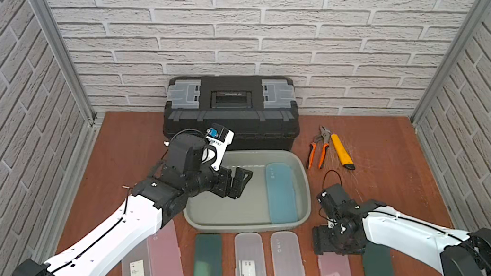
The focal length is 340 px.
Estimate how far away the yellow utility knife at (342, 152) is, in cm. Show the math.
Real size ~ 14.0 cm
Endpoints: (331, 135), (352, 170)
Size in the image = sqrt((352 - 331)**2 + (170 - 135)**2) = 41 px
Distance from the camera = focal length * real size / size in the image = 340 * 14.0 / 41 = 116.1 cm
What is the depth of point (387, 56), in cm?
108.6
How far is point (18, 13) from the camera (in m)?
0.865
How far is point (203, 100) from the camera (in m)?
1.036
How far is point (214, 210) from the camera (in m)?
0.985
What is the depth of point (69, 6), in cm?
95.8
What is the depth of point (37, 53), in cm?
95.0
